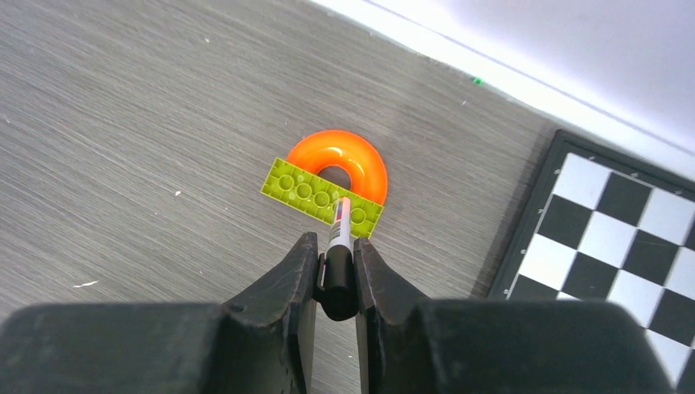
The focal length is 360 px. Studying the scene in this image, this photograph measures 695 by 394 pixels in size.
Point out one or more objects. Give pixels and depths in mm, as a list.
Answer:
- block [306, 191]: 292 mm
- marker [340, 224]: 169 mm

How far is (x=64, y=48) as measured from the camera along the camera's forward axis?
339mm

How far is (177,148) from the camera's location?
12.95 inches

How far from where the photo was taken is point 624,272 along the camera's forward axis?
281mm

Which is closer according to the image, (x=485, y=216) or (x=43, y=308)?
(x=43, y=308)

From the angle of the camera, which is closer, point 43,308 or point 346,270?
point 43,308

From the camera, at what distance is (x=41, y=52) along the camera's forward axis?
1.116 feet

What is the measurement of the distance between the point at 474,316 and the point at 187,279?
1.100 feet

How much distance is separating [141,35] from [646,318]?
504 mm

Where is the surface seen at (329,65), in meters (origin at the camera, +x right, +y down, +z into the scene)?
(-0.013, -0.124, 0.323)

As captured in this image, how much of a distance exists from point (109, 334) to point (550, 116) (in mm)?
356

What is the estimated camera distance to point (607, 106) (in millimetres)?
299

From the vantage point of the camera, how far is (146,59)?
1.094ft

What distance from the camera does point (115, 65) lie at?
13.20 inches

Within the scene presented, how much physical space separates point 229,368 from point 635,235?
344mm

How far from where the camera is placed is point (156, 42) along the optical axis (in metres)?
0.33

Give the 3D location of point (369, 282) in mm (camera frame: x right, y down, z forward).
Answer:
(7, 22, 94)

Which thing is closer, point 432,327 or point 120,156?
point 432,327
